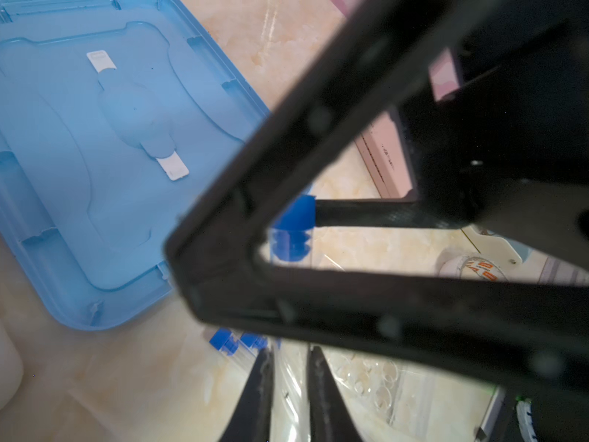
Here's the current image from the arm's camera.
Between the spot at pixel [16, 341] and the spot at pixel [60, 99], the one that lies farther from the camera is the spot at pixel [60, 99].
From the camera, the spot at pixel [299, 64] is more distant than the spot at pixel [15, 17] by 12.3 cm.
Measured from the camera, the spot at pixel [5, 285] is 16.7 cm away.
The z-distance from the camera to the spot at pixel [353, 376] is 21.9 cm.
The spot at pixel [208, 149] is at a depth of 25.4 cm.
